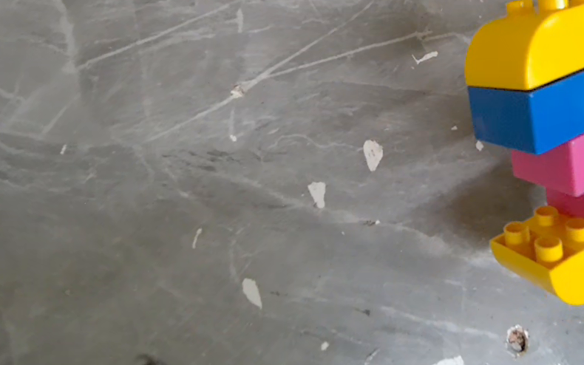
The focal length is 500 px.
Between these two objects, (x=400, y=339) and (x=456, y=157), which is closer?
(x=400, y=339)

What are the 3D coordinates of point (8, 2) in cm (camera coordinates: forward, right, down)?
(22.1, -10.9, -6.9)

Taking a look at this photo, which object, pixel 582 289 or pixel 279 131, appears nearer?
pixel 582 289

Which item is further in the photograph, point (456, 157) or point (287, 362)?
point (456, 157)

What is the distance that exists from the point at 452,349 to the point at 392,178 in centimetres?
7.1

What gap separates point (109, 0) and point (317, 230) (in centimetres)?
12.7

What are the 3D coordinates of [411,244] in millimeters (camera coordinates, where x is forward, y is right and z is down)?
(213, 52, 25)

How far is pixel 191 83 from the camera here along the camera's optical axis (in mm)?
221

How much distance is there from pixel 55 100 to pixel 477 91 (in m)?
0.160

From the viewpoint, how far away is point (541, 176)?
166 mm

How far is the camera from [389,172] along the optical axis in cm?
22.0

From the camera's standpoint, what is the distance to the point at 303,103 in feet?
0.734

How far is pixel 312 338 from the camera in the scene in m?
0.201

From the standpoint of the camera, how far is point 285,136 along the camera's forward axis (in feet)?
0.719

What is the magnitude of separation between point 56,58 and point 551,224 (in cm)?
20.3

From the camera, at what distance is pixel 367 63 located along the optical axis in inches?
9.14

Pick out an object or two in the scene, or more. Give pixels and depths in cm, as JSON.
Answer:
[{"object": "pink bricks", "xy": [572, 165], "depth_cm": 15.2}, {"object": "blue brick", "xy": [531, 114], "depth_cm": 14.5}]

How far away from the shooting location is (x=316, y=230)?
0.691 feet
